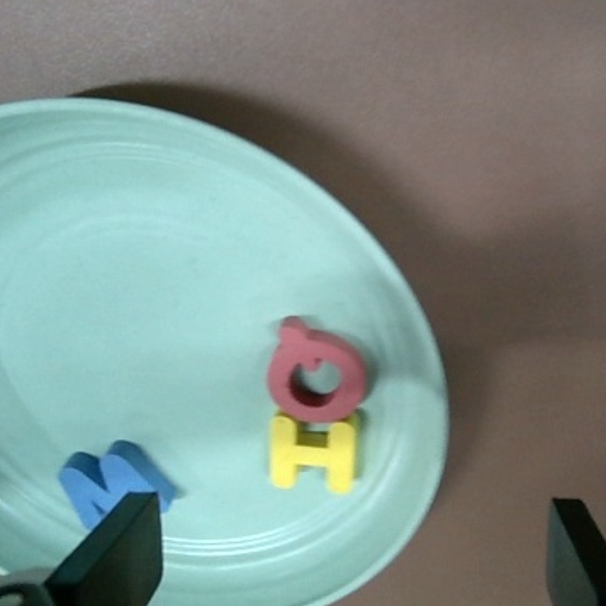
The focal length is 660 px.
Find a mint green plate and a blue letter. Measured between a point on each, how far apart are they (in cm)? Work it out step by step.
Mint green plate: at (104, 292), depth ≈ 21.8 cm
Blue letter: at (112, 481), depth ≈ 24.2 cm
Offset in the image plane ≈ 7.1 cm
Depth offset = 24.2 - 21.8 = 2.4 cm
Total distance = √(offset in the image plane² + depth offset²) = √(7.1² + 2.4²) = 7.5 cm
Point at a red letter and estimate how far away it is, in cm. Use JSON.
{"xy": [311, 369], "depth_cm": 21.5}
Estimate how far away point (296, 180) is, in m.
0.17
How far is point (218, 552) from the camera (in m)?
0.26
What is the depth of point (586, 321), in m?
0.21
